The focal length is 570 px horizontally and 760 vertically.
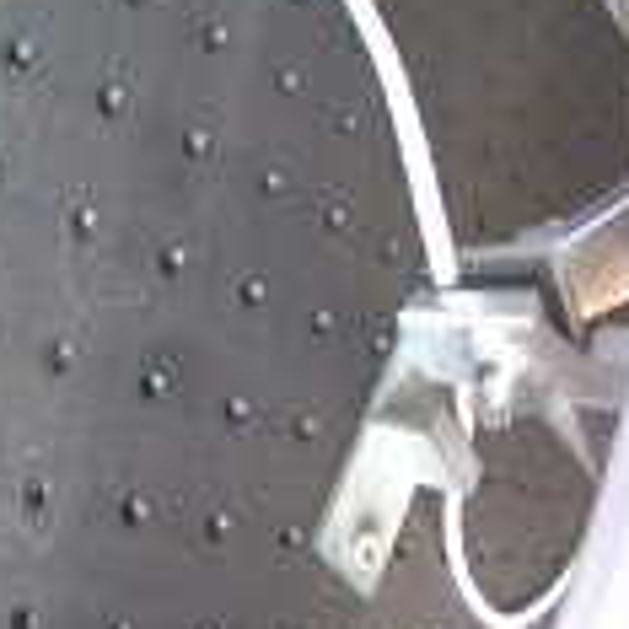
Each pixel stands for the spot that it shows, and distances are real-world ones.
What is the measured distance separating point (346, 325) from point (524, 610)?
0.479ft

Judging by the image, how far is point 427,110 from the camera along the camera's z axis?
20.1 centimetres

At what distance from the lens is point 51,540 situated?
0.396 ft

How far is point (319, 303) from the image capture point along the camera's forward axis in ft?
0.555

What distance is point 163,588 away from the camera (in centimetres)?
13.7

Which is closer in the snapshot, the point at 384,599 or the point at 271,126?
the point at 271,126

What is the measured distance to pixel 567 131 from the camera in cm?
27.0

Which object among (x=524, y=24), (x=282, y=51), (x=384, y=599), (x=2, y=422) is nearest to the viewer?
(x=2, y=422)

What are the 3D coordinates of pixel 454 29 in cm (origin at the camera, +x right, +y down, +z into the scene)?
(5.6, -8.5, 21.4)

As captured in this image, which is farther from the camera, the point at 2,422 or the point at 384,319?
the point at 384,319

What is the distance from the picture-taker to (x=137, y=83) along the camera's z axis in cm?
13.6

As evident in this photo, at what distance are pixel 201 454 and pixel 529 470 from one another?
0.159 meters

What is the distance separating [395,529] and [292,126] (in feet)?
0.334

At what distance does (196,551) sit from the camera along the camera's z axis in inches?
5.64

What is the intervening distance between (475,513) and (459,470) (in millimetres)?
58

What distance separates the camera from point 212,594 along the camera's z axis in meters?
0.146

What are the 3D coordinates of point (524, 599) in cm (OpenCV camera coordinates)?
(9.6, 9.8, 23.9)

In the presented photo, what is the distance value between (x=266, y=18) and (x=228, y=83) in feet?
0.070

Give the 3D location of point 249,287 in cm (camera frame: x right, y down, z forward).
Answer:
(-1.8, -0.5, 15.5)

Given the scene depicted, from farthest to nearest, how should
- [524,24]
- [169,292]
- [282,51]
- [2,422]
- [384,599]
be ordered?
[524,24]
[384,599]
[282,51]
[169,292]
[2,422]

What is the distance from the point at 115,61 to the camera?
0.434 feet

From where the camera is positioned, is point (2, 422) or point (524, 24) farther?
point (524, 24)

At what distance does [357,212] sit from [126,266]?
0.076 m
